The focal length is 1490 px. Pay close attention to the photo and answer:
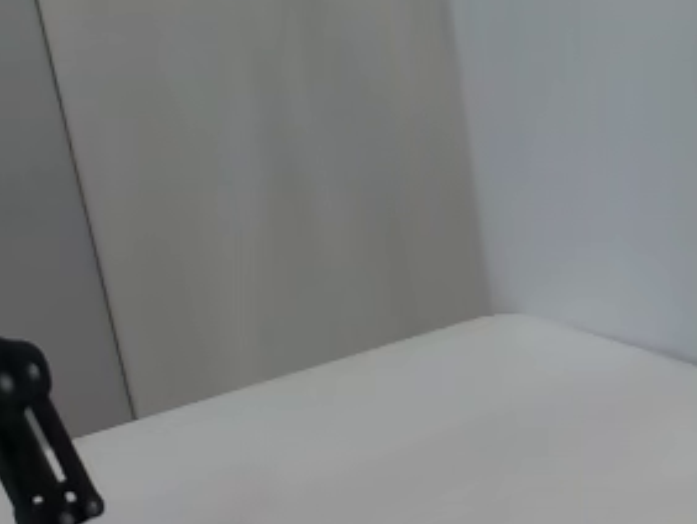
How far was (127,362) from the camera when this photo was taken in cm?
185.8

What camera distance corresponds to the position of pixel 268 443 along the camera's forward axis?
0.725 meters

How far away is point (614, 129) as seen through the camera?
2.419 feet

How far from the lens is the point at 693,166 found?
69.3 cm

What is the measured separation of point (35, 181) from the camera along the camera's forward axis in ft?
5.802

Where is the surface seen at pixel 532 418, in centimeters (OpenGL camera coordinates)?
(8.5, -7.3, -70.1)

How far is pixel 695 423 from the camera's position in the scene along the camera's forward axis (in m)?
0.662

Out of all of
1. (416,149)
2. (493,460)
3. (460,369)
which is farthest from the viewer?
(416,149)

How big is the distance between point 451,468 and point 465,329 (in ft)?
0.662

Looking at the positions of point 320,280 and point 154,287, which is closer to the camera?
point 320,280

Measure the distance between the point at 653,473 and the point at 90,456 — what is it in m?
0.286

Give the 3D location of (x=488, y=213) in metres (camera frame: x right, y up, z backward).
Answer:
(0.079, 0.027, -0.861)

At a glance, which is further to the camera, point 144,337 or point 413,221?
point 144,337

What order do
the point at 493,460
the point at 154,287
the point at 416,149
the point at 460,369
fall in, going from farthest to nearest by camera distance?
the point at 154,287 → the point at 416,149 → the point at 460,369 → the point at 493,460

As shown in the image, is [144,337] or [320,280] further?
[144,337]

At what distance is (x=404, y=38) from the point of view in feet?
4.183

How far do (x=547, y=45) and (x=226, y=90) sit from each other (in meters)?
0.774

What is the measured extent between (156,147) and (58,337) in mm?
309

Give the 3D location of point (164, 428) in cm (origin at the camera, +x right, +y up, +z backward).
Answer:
(-9.6, -8.7, -77.3)

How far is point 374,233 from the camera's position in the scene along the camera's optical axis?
1.375m

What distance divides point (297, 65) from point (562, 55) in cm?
66.4

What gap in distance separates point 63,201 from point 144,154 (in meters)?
0.167

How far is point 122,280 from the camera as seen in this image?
5.932 ft
